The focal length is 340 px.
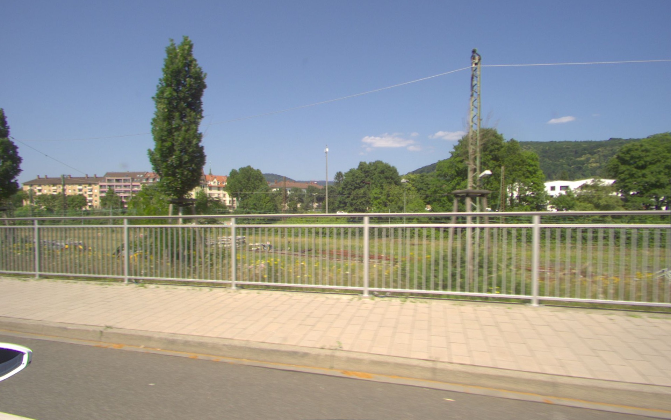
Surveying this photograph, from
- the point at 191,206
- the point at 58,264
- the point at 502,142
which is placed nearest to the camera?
the point at 58,264

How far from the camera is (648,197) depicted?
214 feet

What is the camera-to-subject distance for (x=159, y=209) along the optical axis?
851 centimetres

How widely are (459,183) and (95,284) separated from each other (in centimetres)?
7950

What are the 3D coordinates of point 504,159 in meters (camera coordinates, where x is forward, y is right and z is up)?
(76.84, 37.68, 12.26)

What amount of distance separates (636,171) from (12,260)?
88.3m

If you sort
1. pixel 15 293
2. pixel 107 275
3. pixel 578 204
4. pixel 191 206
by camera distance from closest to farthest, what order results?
pixel 15 293, pixel 107 275, pixel 191 206, pixel 578 204

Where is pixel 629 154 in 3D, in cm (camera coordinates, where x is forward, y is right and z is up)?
(6940, 5930, 1194)

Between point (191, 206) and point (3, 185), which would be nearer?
point (191, 206)

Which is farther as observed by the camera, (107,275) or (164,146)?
(164,146)

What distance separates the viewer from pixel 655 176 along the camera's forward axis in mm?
65138

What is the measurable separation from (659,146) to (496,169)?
29041 millimetres

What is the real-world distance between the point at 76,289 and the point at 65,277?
2.35 m

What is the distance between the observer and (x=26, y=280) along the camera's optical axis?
23.6ft

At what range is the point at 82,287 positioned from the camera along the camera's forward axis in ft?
21.2

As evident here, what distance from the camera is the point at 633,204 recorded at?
66.9 meters

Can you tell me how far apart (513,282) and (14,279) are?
10208mm

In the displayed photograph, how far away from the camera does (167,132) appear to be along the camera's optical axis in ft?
27.6

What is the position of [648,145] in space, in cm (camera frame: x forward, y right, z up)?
(6726, 6123, 1329)

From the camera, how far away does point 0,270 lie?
790 cm

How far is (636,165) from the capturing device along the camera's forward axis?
67.1 meters

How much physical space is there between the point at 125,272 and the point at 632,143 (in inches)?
3623
